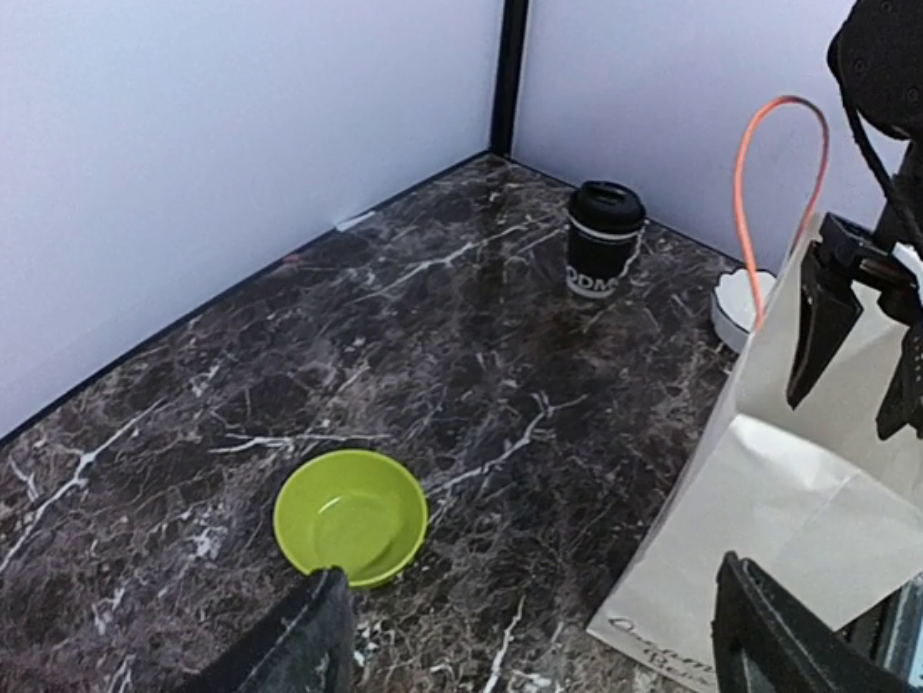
**How much more must the gripper move forward for its fingers to be level with the lime-green bowl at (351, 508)?**
25.2 cm

**how far left or right do the fingers have to go to be in line with the lime-green bowl**
left 13.8 cm

